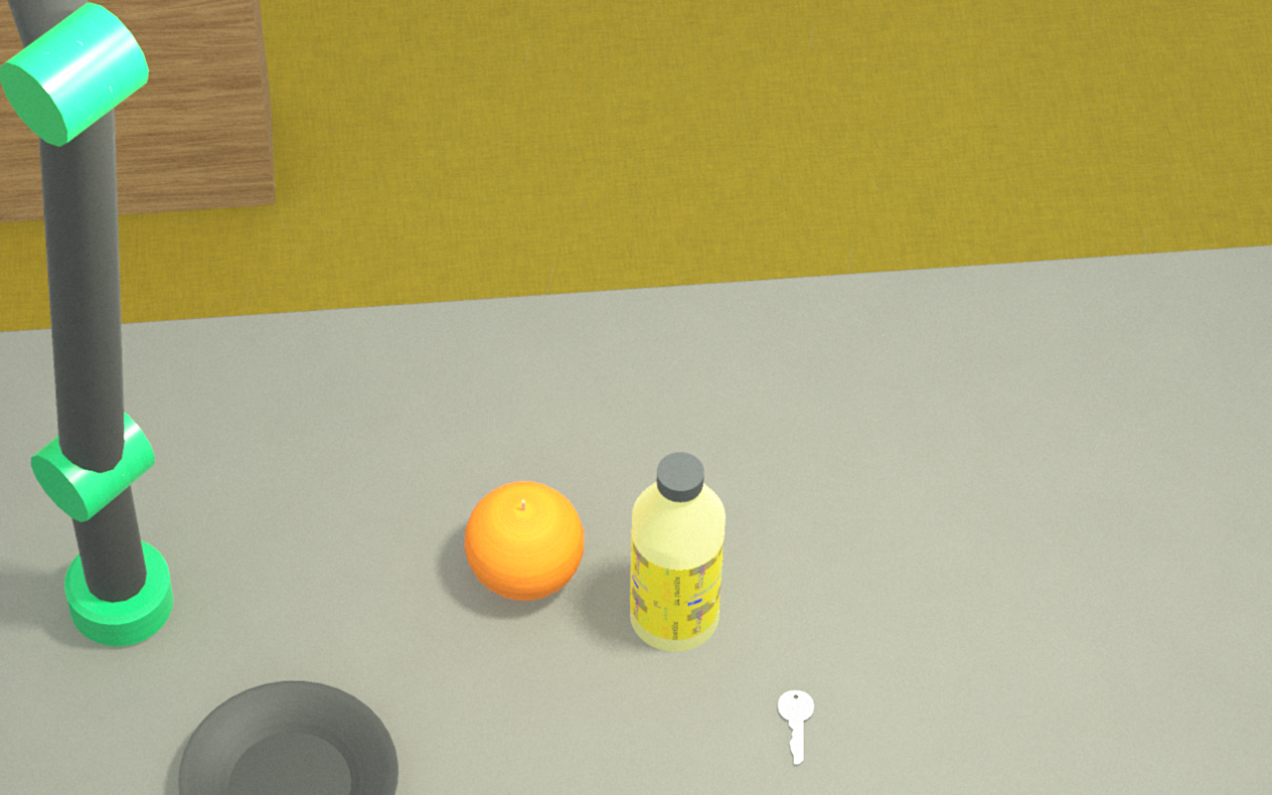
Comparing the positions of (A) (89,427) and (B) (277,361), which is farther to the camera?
(B) (277,361)

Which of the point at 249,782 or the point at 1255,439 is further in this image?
the point at 1255,439

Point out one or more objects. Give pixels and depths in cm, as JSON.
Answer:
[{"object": "bottle", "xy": [677, 556], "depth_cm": 214.9}]

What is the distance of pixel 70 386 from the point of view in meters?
2.008

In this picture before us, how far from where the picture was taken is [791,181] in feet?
11.959

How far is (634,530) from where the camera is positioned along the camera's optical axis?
2161mm

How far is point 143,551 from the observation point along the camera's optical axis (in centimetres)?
224.1

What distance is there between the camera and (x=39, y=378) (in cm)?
236.8

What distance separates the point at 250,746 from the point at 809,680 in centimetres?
37.0

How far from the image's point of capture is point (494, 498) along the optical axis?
87.79 inches

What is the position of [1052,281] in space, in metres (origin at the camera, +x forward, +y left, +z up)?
(2.431, -0.301, 0.084)

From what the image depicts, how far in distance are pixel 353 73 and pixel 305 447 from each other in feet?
4.760

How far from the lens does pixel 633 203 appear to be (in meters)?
3.624

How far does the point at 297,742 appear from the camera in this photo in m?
2.191

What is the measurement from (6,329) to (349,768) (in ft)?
4.746

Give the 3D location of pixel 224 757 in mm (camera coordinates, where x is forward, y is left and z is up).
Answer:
(2179, 267, -233)

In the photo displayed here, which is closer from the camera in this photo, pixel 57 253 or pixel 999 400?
pixel 57 253

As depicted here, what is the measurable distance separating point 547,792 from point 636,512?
0.192m
